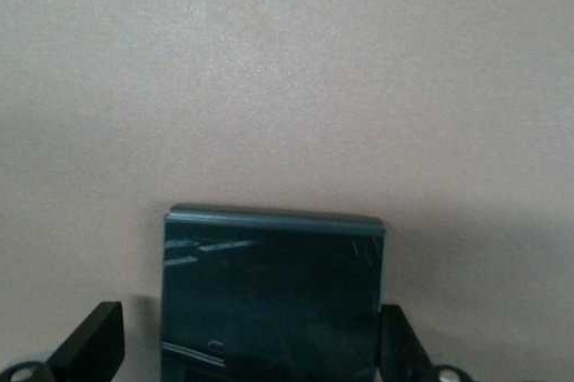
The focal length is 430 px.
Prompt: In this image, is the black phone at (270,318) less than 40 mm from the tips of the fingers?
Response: Yes

